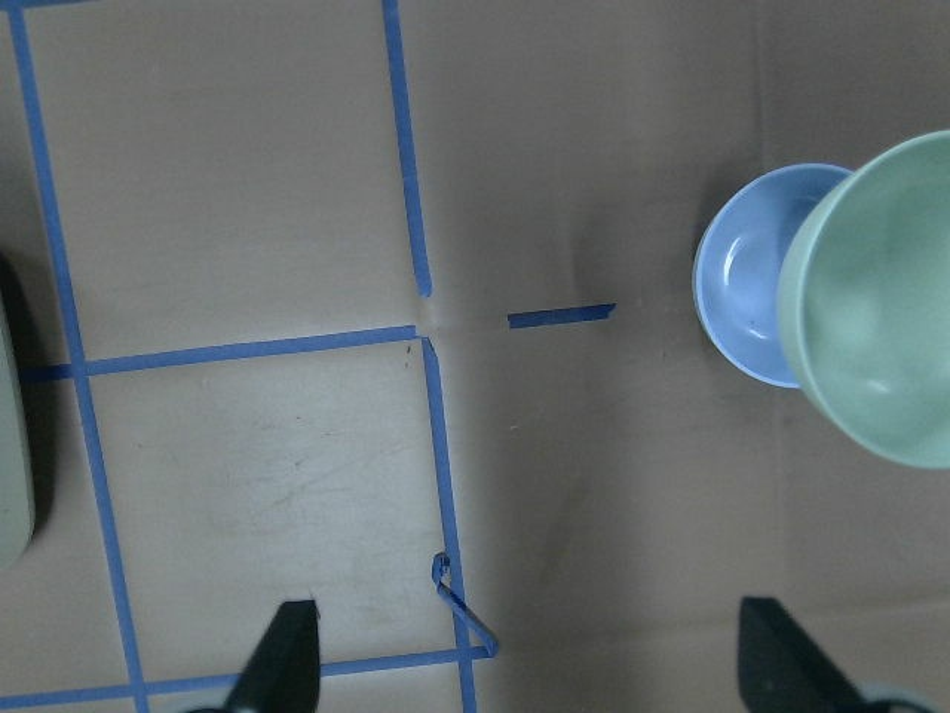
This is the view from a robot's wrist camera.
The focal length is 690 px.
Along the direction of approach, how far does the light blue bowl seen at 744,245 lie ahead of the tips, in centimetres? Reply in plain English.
About 30.7 cm along the axis.

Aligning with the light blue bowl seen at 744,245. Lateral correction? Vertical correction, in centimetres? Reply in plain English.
16.4 cm to the right and 10.1 cm up to line up with the light blue bowl seen at 744,245.

